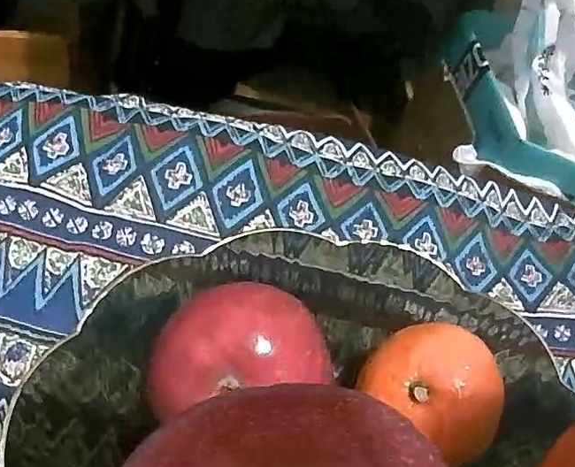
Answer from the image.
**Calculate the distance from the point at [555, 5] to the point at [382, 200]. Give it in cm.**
33.5

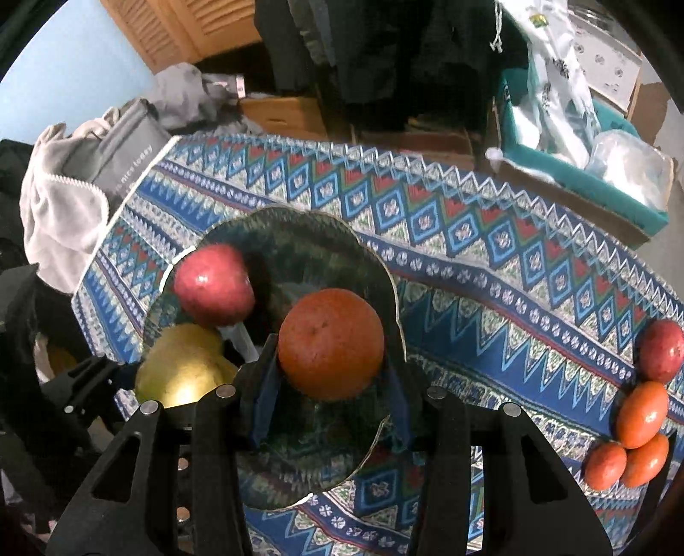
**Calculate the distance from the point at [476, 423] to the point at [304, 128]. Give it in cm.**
82.7

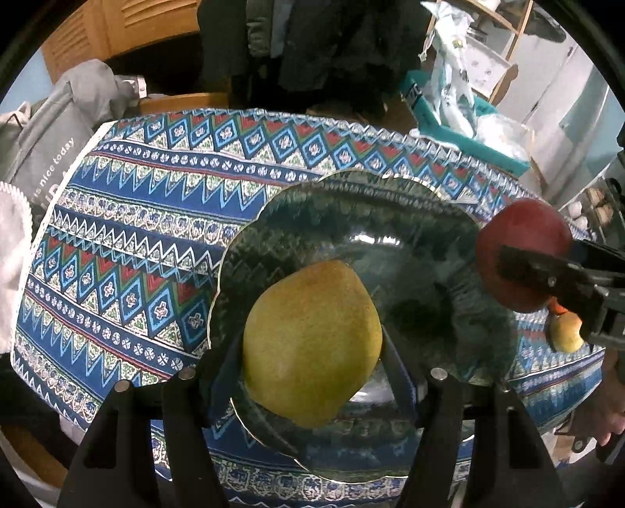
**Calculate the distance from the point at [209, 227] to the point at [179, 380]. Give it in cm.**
17.8

